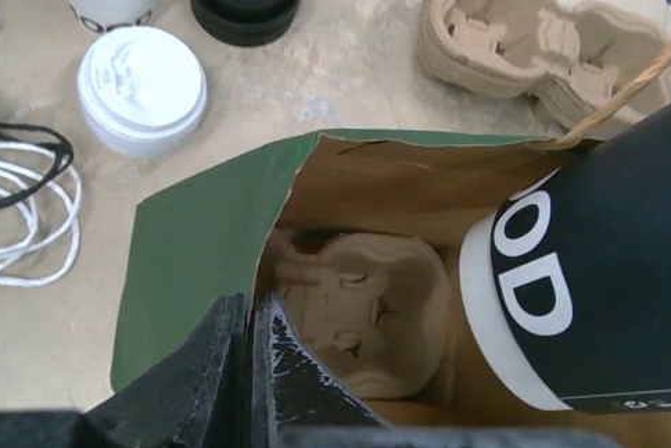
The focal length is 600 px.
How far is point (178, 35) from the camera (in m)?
0.48
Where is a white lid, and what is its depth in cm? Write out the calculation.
Pixel: (140, 75)
Edge pixels: (78, 82), (205, 82)
Apparent span = 205 - 78 = 127 px
Physical span ≈ 8.8 cm
Depth = focal length · physical span / apparent span = 600 · 8.8 / 127 = 41.6 cm
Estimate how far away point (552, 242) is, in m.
0.14
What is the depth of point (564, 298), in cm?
13.1
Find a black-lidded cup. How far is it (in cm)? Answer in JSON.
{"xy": [663, 269], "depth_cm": 11.5}
